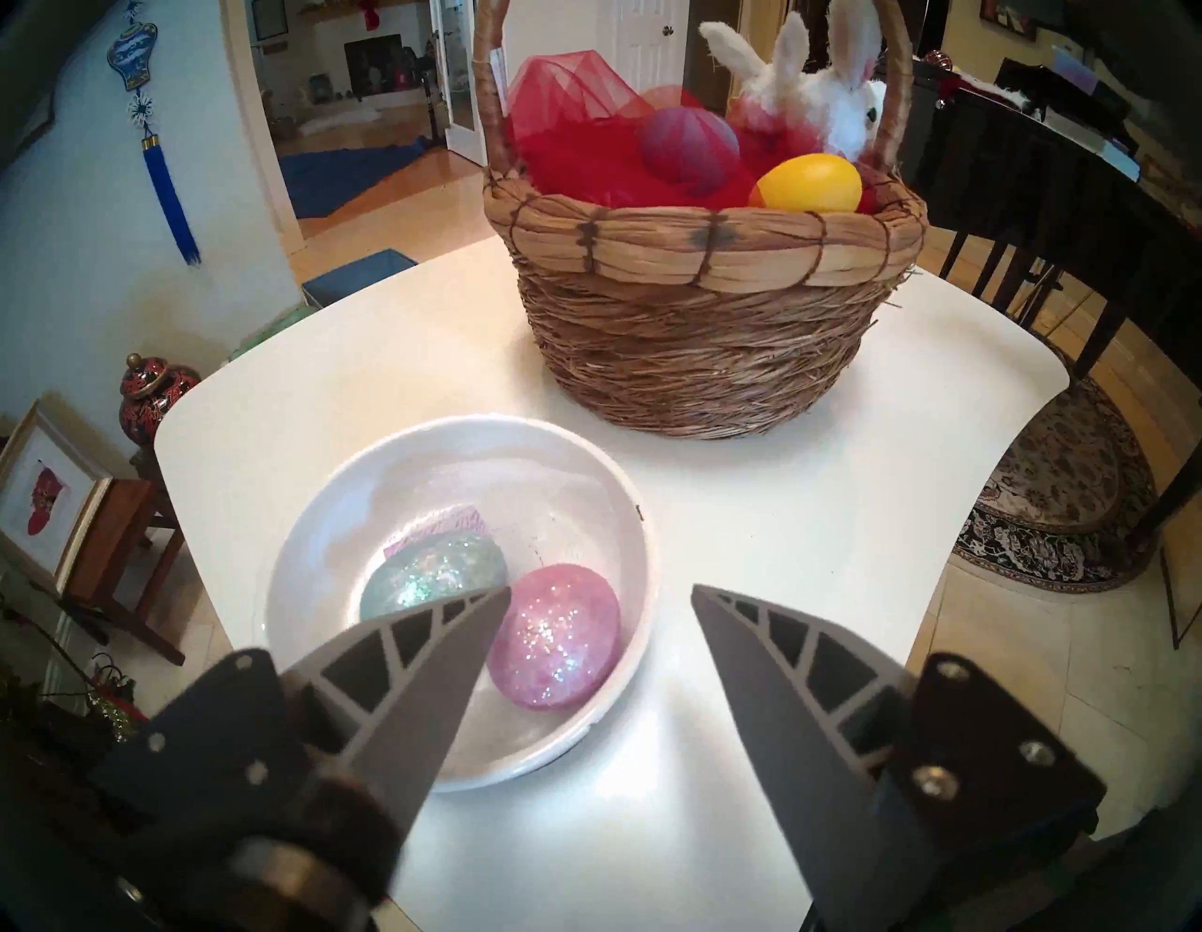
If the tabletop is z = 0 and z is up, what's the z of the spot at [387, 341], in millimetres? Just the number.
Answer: 0
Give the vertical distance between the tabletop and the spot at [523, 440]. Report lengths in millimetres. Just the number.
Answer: 47
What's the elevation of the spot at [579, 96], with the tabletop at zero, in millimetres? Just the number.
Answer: 151
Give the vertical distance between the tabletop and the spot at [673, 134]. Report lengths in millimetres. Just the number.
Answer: 140
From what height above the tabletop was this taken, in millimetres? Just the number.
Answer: 187
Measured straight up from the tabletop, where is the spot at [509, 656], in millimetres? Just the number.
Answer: 56
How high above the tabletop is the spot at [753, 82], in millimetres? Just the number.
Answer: 156
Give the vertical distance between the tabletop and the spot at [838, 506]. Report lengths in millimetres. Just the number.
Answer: 0
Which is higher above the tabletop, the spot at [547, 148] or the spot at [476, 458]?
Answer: spot at [547, 148]
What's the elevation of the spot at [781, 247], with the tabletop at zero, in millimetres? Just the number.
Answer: 120
